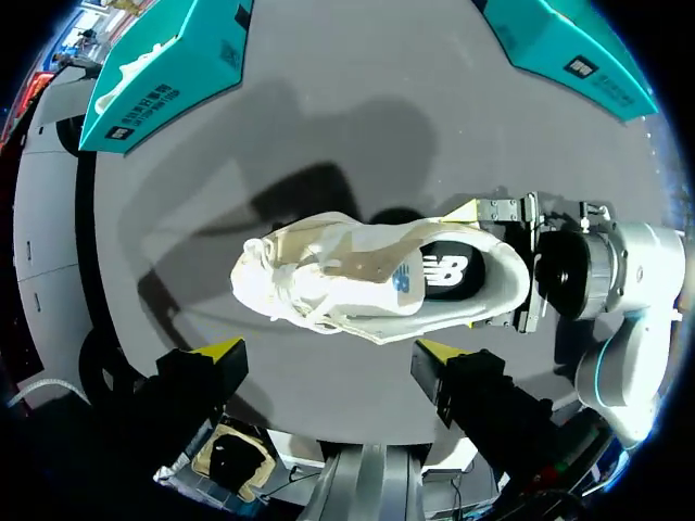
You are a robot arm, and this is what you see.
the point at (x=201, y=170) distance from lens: 278 millimetres.
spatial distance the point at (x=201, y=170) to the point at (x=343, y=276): 277 millimetres.
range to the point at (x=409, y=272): 164 millimetres.
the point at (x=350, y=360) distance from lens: 287 millimetres.
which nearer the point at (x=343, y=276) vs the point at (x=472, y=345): The point at (x=343, y=276).
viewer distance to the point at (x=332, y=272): 168 millimetres.
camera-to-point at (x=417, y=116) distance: 214 millimetres.
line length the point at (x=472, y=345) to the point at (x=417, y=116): 291 millimetres.
